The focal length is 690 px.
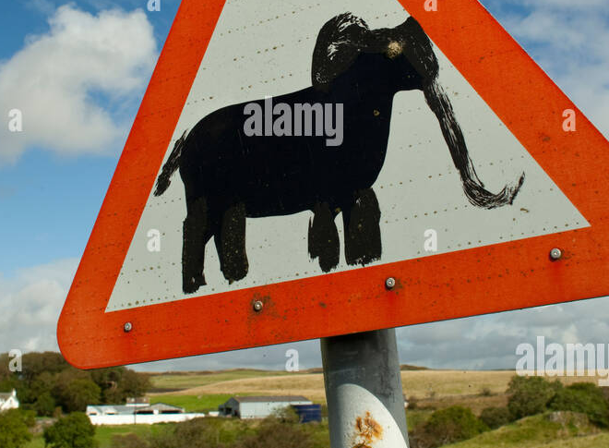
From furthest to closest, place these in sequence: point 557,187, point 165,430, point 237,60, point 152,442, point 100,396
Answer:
point 100,396, point 165,430, point 152,442, point 237,60, point 557,187

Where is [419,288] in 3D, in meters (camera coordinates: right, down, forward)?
(0.25, 0.14, 1.51)

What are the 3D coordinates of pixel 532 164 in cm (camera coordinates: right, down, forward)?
(49, -13, 149)

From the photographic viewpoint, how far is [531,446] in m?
17.9

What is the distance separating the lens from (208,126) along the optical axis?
1748 mm

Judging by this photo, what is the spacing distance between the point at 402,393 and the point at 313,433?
33753 mm

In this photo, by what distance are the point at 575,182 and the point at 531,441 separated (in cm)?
2192

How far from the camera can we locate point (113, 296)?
5.83 feet

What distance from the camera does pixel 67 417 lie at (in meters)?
50.1

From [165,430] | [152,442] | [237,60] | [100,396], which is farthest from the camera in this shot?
[100,396]

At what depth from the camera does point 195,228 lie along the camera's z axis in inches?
67.1

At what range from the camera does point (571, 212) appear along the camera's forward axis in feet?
4.76

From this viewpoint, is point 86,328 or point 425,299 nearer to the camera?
point 425,299

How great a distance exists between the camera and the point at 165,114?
183cm

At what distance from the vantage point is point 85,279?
1.82 m

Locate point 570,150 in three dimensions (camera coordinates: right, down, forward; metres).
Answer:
(0.57, -0.16, 1.47)

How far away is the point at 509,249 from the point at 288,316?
50 cm

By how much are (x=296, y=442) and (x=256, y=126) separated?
30920mm

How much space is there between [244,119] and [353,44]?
33 cm

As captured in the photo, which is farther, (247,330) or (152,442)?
(152,442)

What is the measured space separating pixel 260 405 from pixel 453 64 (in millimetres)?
69216

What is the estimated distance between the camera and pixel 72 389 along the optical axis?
59407 mm

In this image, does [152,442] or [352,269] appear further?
[152,442]
